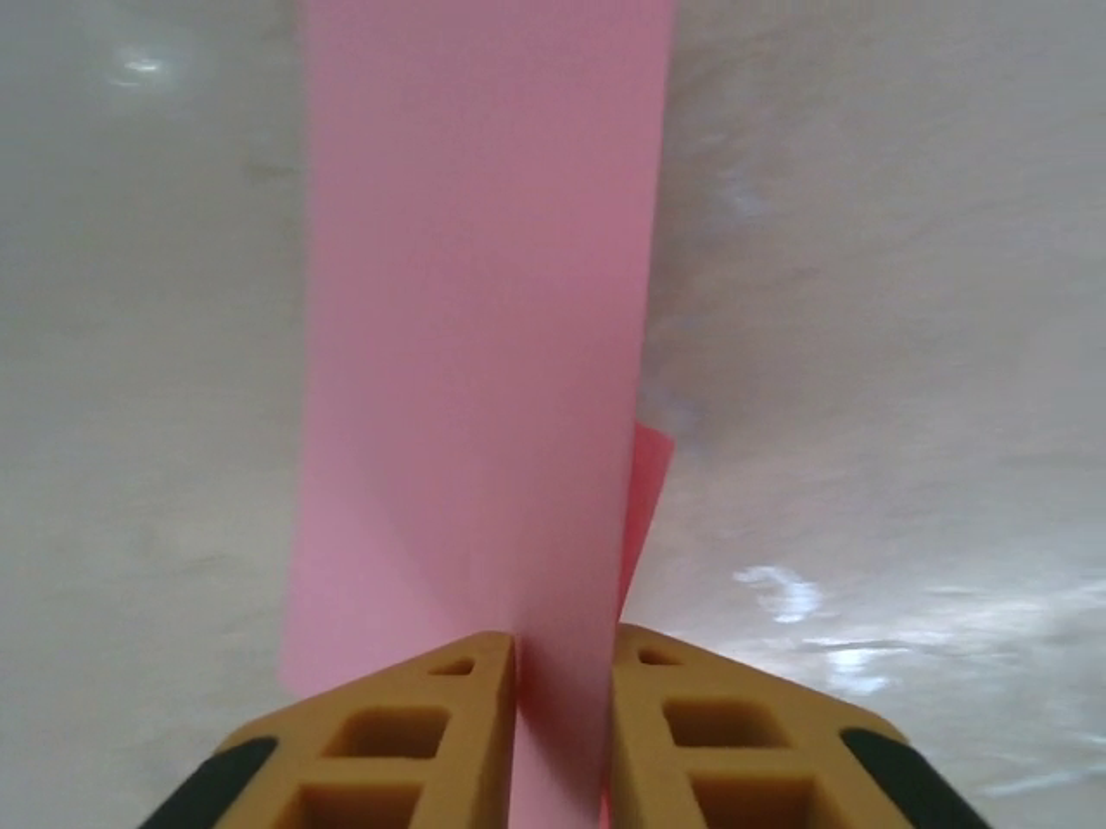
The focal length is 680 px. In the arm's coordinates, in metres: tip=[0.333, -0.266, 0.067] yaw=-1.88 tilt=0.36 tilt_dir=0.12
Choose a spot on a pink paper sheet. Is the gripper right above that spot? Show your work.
Pink paper sheet: at (486, 130)
Going straight down, the gripper lands at: (551, 655)
Offset right in the image ≈ -0.021 m
Offset up in the image ≈ 0.083 m
Image right, in the arm's axes = (cos(yaw), sin(yaw)) = (cos(-1.88), sin(-1.88)) = (-0.304, -0.953)
Image up, in the arm's axes = (-sin(yaw), cos(yaw)) = (0.953, -0.304)
Move = offset right * image right + offset up * image up = -0.021 * (-0.304, -0.953) + 0.083 * (0.953, -0.304) = (0.085, -0.005) m
New position = tip + move = (0.333, -0.266) + (0.085, -0.005) = (0.418, -0.271) m
Length of the move = sqrt(0.085^2 + (-0.005)^2) = 0.085 m
Lined up (within 0.02 m)? 0.085 >= 0.02, so no
